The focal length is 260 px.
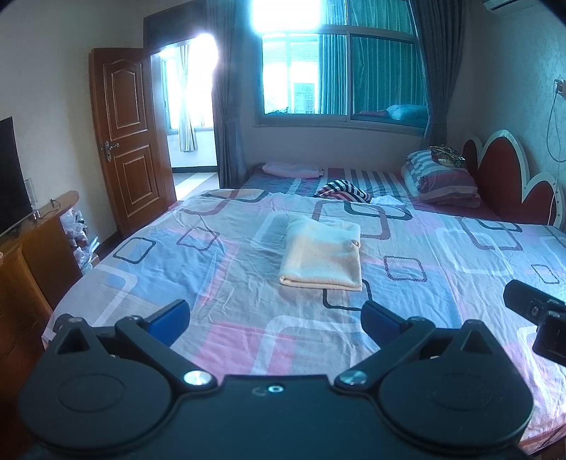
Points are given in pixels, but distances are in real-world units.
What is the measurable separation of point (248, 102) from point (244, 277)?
2.173 m

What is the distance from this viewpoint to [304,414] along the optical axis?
0.161 feet

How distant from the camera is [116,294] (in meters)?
0.511

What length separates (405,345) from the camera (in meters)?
0.075

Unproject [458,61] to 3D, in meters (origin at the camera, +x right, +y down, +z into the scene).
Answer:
(1.663, -1.641, 1.543)

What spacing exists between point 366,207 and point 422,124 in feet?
6.059

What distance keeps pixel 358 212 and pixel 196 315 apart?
25.66 inches

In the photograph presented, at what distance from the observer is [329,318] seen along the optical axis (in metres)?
0.488

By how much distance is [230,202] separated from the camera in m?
0.960

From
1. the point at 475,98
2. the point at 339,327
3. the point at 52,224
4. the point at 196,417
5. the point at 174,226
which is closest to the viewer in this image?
the point at 196,417

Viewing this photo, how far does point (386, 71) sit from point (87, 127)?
2.843 m

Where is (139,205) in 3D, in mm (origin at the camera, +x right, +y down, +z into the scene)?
(-1462, -378, 2510)

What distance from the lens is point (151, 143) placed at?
98.34 inches

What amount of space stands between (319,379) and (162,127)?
10.309 feet

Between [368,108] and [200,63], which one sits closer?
[368,108]

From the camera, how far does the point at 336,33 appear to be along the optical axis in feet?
5.926

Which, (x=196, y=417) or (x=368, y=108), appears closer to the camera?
(x=196, y=417)

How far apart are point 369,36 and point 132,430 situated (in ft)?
8.997

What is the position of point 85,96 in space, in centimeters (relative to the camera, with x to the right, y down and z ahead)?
(-171.3, -128.9, 161.7)

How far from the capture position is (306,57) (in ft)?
6.853

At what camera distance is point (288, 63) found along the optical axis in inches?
84.75

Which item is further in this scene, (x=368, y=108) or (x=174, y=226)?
(x=368, y=108)

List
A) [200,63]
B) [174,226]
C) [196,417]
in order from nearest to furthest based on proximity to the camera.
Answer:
[196,417] < [174,226] < [200,63]
